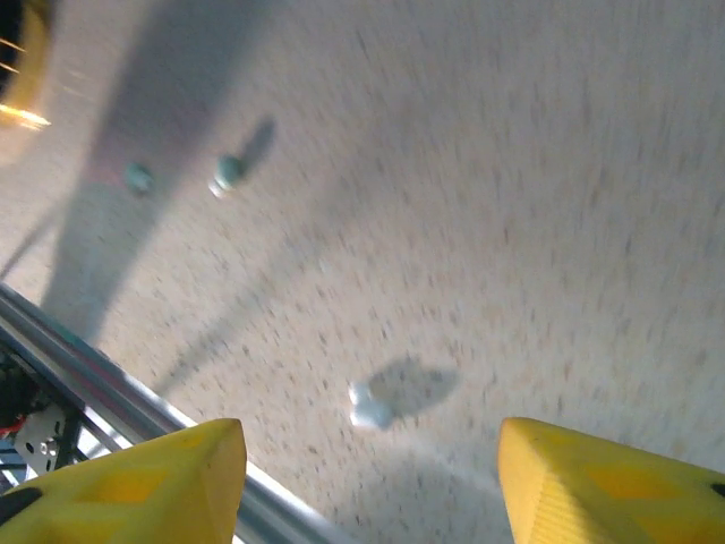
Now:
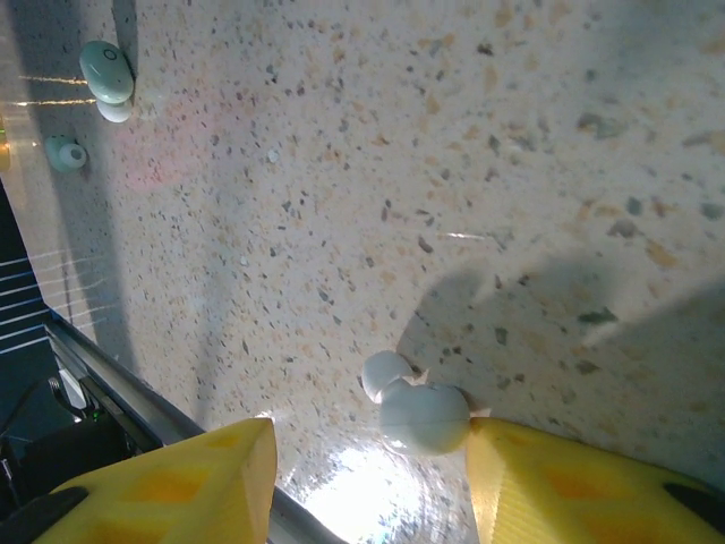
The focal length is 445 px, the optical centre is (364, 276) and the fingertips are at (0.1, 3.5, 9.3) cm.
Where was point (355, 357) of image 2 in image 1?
[328, 372]
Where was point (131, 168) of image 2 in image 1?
[202, 218]
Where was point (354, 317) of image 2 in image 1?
[336, 354]
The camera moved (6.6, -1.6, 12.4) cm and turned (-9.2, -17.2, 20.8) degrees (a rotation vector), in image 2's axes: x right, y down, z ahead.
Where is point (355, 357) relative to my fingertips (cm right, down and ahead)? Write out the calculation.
Same point in image 1: (328, 372)
Lens distortion: small
Without the rotation = (328, 372) rotated by (9.2, 17.2, -20.8) degrees = (484, 284)
Disparity in x = 484 − 355 = 129 px
Pixels from centre = 484 − 364 = 120 px
Depth = (focal length × move right − pixels from centre × move ahead) / disparity = (445 × 6.6 − 120 × 12.4) / 129 = (2937 − 1488) / 129 = 1449 / 129 = 11.2 cm
Right of the camera = (x − centre x) × depth / focal length = (355 − 364) × 11.2 / 445 = -0.2 cm
Down from the camera = (y − centre y) × depth / focal length = (357 − 276) × 11.2 / 445 = 2.0 cm
Offset = (right, down, depth) − fingertips = (-0.2, 2.0, 11.2) − (0.1, 3.5, 9.3) = (-0.3, -1.5, 1.9) cm
If I closed now, would that point be between the fingertips? no
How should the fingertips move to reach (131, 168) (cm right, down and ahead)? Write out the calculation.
Same point in image 1: (202, 218)
Lens distortion: small
Without the rotation = (202, 218) rotated by (9.2, 17.2, -20.8) degrees = (316, 187)
Disparity in x = 316 − 131 = 185 px
Pixels from centre = 316 − 364 = -48 px
Depth = (focal length × move right − pixels from centre × move ahead) / disparity = (445 × 6.6 − (-48) × 12.4) / 185 = (2937 − (-595.2)) / 185 = 3532.2 / 185 = 19.1 cm
Right of the camera = (x − centre x) × depth / focal length = (131 − 364) × 19.1 / 445 = -10.0 cm
Down from the camera = (y − centre y) × depth / focal length = (168 − 276) × 19.1 / 445 = -4.6 cm
Offset = (right, down, depth) − fingertips = (-10.0, -4.6, 19.1) − (0.1, 3.5, 9.3) = (-10.1, -8.1, 9.8) cm
If I closed now, would that point be between the fingertips? no
